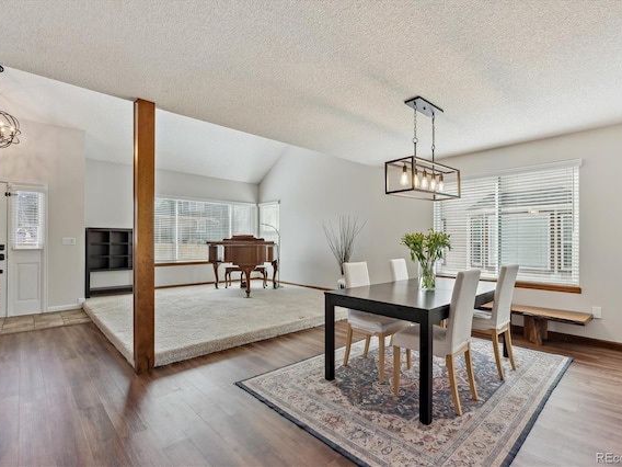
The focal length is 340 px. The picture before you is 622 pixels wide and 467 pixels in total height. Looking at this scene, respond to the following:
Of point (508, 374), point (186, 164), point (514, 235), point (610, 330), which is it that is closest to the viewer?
point (508, 374)

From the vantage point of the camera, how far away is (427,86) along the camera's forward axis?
2.79 metres

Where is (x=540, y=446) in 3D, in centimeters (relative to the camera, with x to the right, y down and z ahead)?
(135, 125, 195)

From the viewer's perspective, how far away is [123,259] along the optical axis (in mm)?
7020

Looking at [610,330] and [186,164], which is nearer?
[610,330]

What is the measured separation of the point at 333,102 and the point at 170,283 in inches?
239

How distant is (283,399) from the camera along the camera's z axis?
8.32 feet

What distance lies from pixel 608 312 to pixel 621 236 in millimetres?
864

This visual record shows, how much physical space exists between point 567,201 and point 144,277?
187 inches

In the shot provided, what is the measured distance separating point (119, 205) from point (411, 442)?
6991 millimetres

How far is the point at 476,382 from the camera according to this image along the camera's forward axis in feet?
9.30

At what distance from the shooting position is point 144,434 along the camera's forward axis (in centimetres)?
210

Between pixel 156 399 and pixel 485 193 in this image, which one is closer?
pixel 156 399

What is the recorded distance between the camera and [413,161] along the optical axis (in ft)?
9.06

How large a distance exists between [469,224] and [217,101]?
372cm

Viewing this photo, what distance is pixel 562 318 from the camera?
12.0ft

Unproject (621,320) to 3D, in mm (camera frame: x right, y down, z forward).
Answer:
(3397, 952, 3620)

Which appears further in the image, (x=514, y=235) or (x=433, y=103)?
(x=514, y=235)

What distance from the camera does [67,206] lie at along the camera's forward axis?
17.8 feet

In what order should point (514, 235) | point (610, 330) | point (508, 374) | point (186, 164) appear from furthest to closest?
point (186, 164)
point (514, 235)
point (610, 330)
point (508, 374)

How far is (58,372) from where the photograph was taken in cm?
308

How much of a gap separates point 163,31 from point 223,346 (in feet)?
9.67

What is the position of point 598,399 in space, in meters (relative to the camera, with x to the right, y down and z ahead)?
(2.17, 1.25, 2.50)
